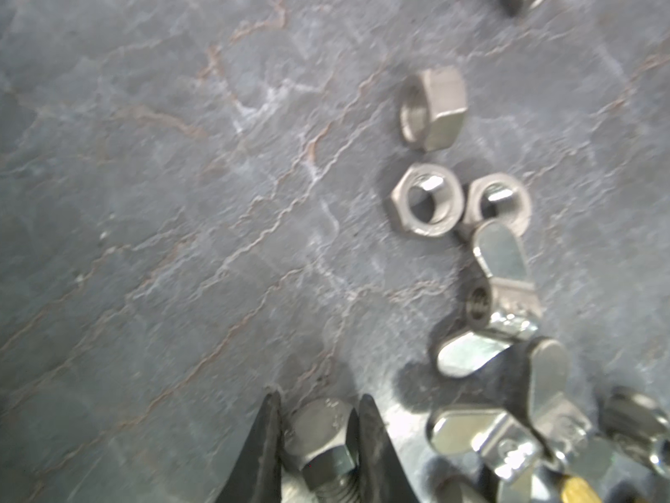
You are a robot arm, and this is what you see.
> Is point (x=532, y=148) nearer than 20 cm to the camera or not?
yes
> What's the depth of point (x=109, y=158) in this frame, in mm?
approximately 89 mm
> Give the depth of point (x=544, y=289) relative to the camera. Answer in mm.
approximately 113 mm
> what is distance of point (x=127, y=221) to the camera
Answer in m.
approximately 0.090 m
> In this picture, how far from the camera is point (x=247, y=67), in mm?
approximately 97 mm
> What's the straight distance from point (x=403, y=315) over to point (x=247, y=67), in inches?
approximately 4.0 in
